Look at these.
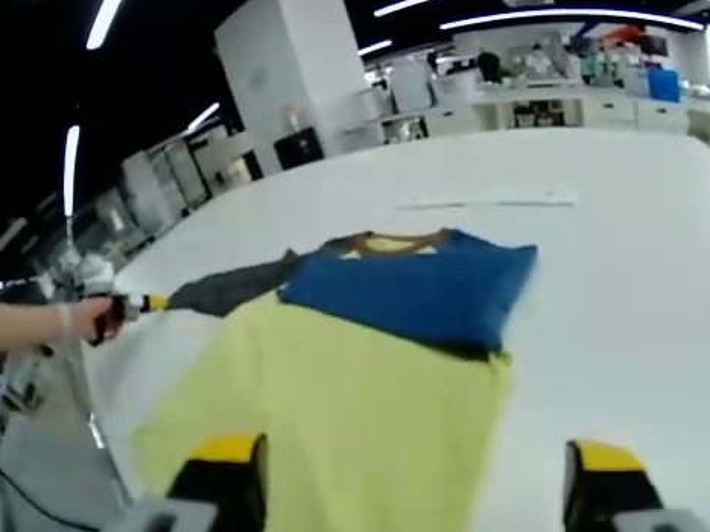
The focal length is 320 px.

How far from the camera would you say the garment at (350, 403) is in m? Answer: 0.232 m
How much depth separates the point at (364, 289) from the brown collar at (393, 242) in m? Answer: 0.083 m
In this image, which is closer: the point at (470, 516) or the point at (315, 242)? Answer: the point at (470, 516)
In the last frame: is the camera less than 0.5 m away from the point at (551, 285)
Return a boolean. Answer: true
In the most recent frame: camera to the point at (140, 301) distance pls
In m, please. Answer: 0.514 m
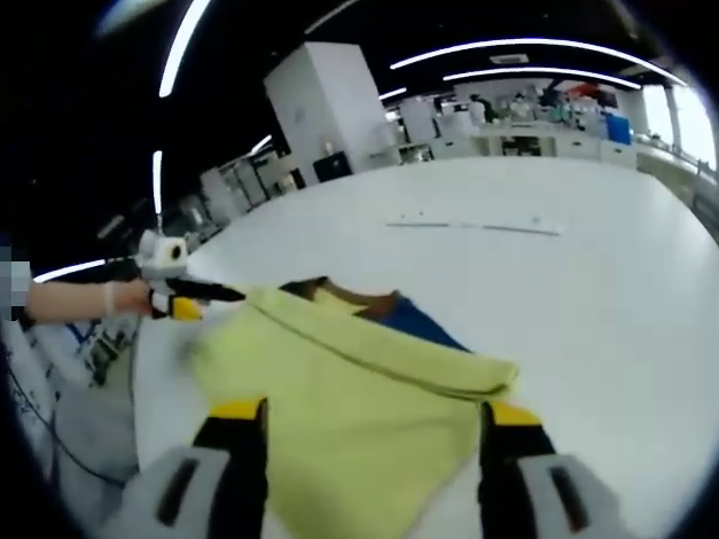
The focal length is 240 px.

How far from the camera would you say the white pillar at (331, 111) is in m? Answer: 2.300 m
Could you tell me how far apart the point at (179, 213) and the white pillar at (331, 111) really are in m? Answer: 4.534 m
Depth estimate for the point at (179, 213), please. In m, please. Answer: 4.486 m
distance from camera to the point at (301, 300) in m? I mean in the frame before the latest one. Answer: 0.383 m
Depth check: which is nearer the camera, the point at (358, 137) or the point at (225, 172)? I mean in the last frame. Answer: the point at (358, 137)
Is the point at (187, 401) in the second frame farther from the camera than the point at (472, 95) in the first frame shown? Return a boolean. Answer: false
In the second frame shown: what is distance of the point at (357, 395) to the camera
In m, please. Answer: 0.162 m
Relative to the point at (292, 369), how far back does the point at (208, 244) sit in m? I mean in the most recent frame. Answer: 1.064 m
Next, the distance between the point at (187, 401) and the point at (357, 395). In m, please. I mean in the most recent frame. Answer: 0.235 m
